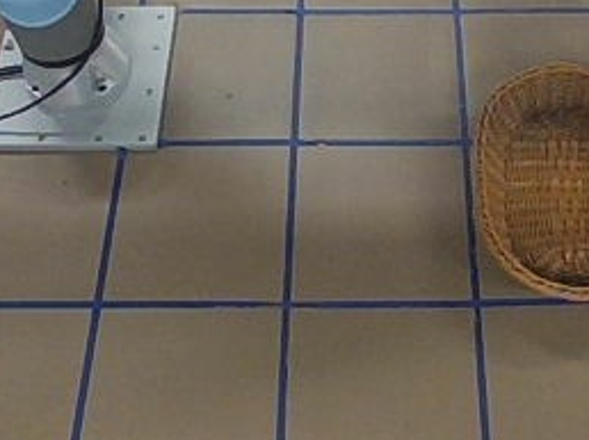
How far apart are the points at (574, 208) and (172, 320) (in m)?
0.536
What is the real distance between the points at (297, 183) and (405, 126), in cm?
17.4
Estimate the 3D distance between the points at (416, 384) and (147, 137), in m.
0.507
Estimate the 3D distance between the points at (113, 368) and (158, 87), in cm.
41.2
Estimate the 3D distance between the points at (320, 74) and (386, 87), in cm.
10.0
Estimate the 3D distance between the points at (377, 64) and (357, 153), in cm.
15.9
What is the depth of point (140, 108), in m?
1.194
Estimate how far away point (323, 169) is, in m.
1.159
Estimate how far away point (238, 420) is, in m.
0.993
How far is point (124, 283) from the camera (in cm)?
108.0
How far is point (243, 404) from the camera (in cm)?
100.3
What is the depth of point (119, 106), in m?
1.195
